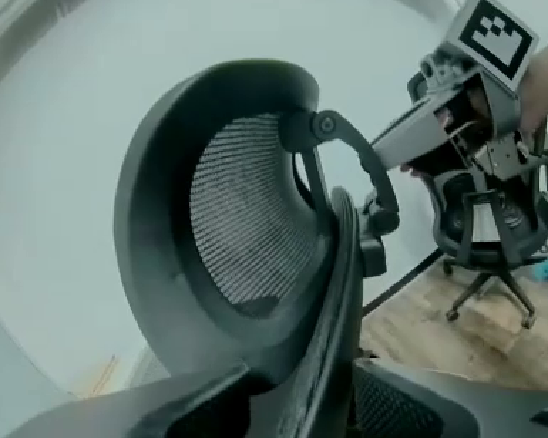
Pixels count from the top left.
> Guess how far pixel (161, 359) is from the lens. No need to be exact.
About 0.10 metres.
> How far would I have to move to get from pixel (167, 290) to pixel (403, 289) in a straight line? No need to be exact.
About 1.41 metres.
> Determine whether pixel (187, 128) or pixel (349, 181) is closer to the camera.
Pixel (187, 128).
